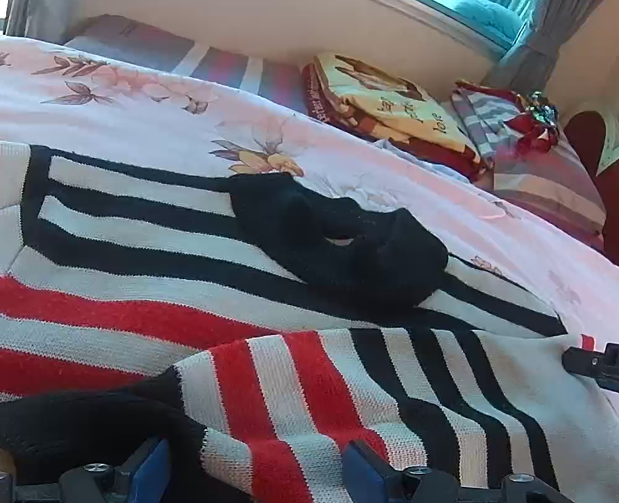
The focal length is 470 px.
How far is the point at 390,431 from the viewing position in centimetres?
17.6

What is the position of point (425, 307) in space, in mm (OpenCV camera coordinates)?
(72, 33, 280)

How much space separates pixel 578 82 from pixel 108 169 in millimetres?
2149

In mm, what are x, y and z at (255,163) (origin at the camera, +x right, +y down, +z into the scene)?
(-39, -66, 342)

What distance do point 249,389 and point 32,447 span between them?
0.086m

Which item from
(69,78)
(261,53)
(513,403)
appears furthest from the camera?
(261,53)

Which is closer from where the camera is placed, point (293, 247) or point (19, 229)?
point (19, 229)

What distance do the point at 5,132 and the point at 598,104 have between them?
2138 millimetres

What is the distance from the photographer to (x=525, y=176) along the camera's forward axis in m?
1.265

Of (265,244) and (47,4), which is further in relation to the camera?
(47,4)

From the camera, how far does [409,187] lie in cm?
41.3

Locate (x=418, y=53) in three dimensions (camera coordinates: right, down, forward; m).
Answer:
(0.450, -0.818, 1.741)

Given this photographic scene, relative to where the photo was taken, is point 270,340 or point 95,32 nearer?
point 270,340

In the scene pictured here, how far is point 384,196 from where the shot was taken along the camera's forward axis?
0.381 meters

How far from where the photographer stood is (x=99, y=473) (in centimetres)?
9.2

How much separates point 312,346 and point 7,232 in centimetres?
15.3

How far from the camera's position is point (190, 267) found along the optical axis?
221 mm

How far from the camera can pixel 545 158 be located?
4.176ft

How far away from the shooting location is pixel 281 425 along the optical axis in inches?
6.65

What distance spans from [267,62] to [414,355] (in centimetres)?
163.5

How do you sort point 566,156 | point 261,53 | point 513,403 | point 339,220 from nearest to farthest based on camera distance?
point 513,403 → point 339,220 → point 566,156 → point 261,53

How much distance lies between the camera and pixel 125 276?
0.200m

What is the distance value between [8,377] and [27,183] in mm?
115
